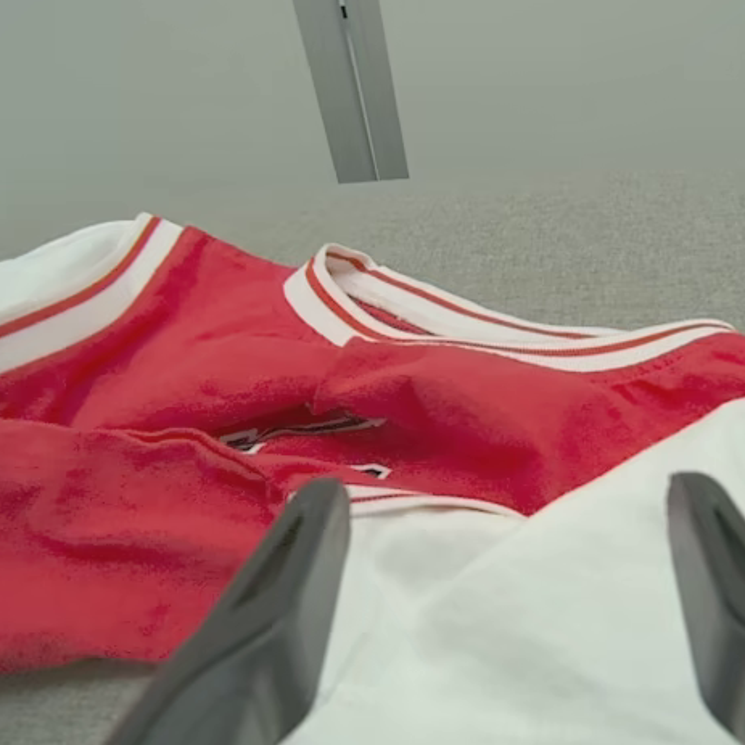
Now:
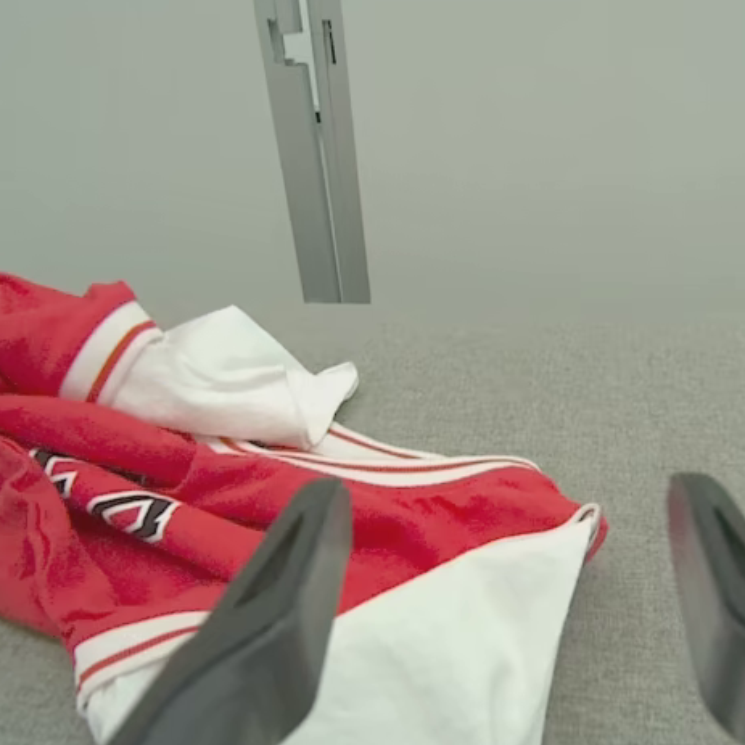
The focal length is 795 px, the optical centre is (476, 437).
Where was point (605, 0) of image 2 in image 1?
out of view
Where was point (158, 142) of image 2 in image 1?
[172, 32]
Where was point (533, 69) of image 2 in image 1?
out of view
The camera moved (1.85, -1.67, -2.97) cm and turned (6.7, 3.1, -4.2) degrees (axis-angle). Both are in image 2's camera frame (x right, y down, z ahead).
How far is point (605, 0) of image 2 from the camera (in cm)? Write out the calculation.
In image 1: out of view, so can't triangulate
Estimated depth ~ 65.4 cm
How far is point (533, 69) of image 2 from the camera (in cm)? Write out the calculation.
In image 1: out of view, so can't triangulate
Estimated depth ~ 68.9 cm
